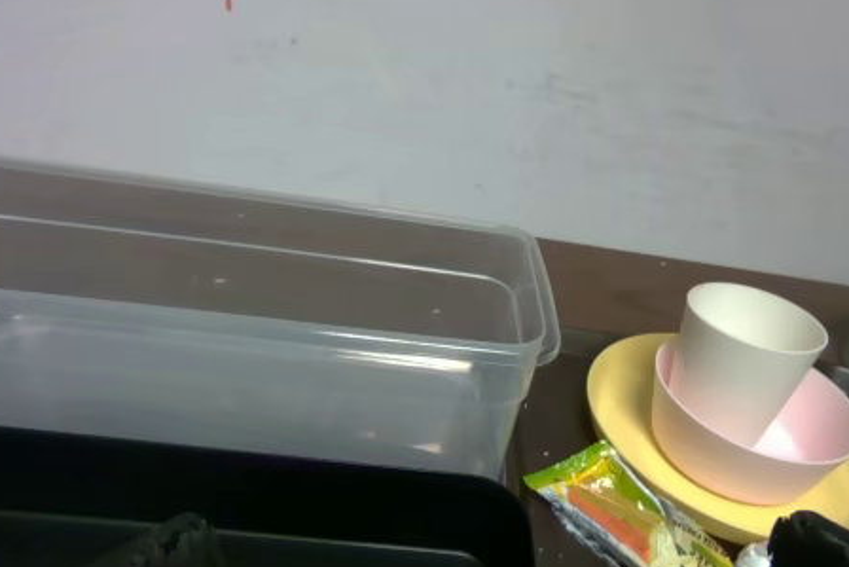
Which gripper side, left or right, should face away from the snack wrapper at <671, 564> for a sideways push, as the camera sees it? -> left
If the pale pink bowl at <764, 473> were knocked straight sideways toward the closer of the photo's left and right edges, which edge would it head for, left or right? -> right
